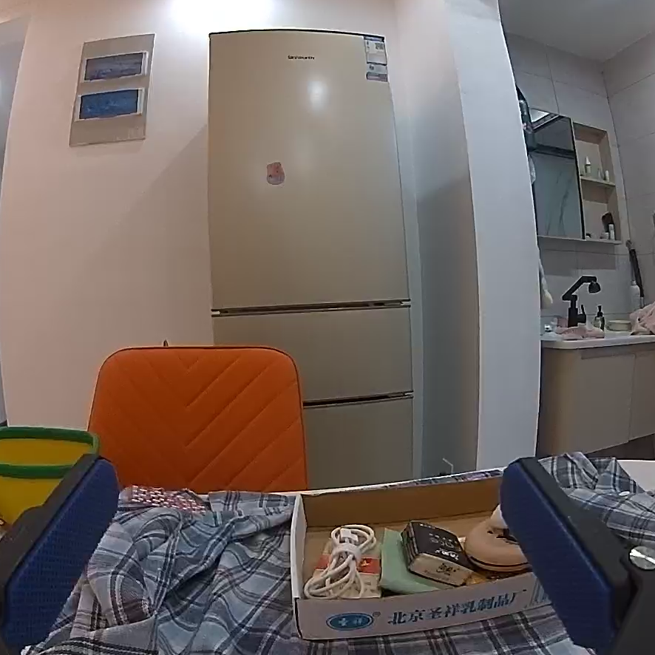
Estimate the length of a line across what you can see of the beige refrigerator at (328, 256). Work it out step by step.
Real size ≈ 50.7 cm
Edge pixels: (211, 261), (405, 254)
Size in pixels = sqrt((405 - 211)^2 + (261 - 254)^2) = 194 px
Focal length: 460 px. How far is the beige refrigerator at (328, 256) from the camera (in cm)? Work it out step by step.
Distance from the camera = focal length * real size / size in pixels = 460 * 50.7 / 194 = 120.2 cm
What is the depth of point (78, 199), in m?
1.54
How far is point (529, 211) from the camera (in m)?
1.31
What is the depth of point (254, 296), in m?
1.13
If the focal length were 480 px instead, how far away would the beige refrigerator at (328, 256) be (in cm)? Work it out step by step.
Distance from the camera = focal length * real size / size in pixels = 480 * 50.7 / 194 = 125.4 cm
